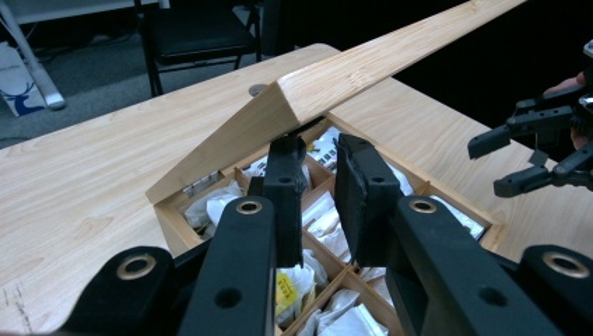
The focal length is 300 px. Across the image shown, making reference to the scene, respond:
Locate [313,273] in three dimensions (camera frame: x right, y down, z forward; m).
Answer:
(0.014, 0.084, 0.243)

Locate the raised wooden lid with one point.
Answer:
(364,66)

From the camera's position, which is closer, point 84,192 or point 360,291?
point 360,291

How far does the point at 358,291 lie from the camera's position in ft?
0.750

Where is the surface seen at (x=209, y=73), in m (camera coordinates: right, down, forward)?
(-0.499, -0.540, 1.725)

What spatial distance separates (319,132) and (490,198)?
0.836 ft

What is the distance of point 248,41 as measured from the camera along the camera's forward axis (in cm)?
122.1

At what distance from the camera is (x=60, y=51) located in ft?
5.743

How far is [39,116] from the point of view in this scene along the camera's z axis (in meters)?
1.376

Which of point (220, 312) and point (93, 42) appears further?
point (93, 42)

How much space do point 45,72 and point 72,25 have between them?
446mm

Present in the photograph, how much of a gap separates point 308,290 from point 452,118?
445 millimetres

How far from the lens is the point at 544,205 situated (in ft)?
1.355

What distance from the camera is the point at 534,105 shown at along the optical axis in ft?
0.948

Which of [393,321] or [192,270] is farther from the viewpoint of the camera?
[393,321]

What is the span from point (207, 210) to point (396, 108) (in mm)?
401

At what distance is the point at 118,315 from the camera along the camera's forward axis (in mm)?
49

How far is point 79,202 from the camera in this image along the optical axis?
13.01 inches
